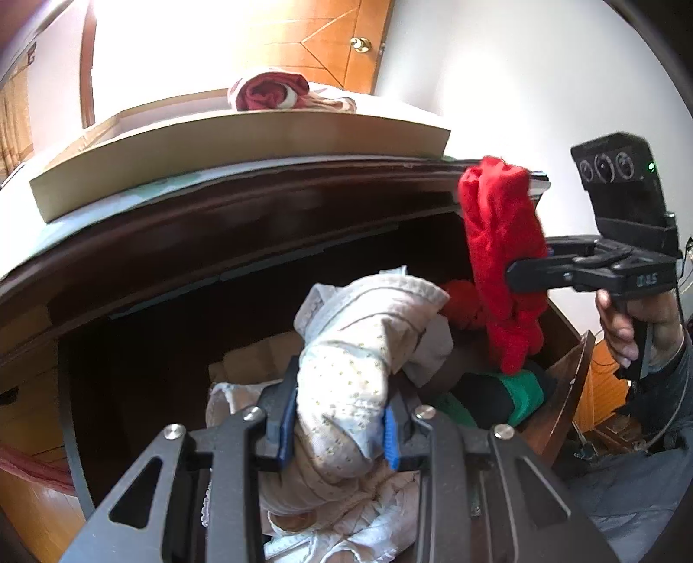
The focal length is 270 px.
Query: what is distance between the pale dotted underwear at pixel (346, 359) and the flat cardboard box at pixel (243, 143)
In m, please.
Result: About 0.119 m.
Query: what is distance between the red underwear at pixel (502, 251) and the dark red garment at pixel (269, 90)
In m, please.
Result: About 0.213 m.
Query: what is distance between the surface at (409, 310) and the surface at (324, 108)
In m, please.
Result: About 0.222 m.
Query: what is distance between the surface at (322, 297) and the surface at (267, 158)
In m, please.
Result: About 0.085 m.
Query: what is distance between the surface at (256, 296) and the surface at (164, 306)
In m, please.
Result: About 0.103 m.
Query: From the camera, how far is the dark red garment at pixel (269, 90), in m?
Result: About 0.166 m.
